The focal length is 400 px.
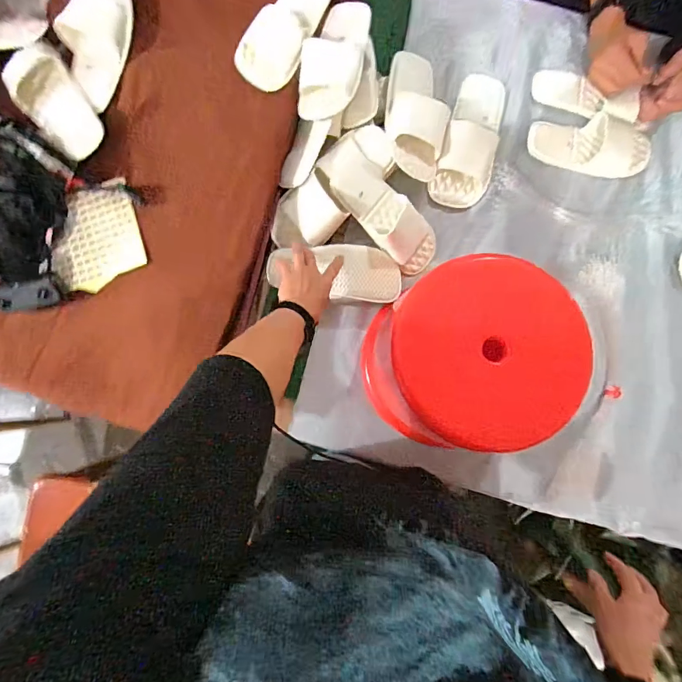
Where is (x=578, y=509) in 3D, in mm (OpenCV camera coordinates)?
(422, 299, 710)

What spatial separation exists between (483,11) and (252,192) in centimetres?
61.3

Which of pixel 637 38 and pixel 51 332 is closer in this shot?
pixel 51 332

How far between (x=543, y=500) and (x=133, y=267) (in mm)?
820

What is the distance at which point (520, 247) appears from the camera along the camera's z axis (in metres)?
0.77

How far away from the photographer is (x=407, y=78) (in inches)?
30.14

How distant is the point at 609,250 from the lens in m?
0.78

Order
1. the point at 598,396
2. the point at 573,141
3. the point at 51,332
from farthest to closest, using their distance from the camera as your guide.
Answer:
the point at 573,141, the point at 598,396, the point at 51,332

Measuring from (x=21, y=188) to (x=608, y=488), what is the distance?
111.1 cm

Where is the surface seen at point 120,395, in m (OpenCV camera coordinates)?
(-0.374, 0.092, 0.678)

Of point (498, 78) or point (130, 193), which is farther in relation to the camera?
point (498, 78)

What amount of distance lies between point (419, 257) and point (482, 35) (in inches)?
19.17

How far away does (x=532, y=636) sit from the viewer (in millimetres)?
300

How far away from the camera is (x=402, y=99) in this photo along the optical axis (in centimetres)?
71.8

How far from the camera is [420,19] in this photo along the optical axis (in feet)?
2.68

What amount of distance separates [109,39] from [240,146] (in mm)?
275

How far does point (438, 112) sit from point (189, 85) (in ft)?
1.47

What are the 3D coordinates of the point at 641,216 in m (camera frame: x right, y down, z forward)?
(0.597, -0.248, 0.792)

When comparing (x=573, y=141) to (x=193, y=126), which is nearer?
(x=193, y=126)

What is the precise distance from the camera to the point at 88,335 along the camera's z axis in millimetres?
666

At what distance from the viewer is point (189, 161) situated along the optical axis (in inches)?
27.35

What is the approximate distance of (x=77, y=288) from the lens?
25.71 inches

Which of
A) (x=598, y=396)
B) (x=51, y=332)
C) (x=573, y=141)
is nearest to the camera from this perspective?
(x=51, y=332)
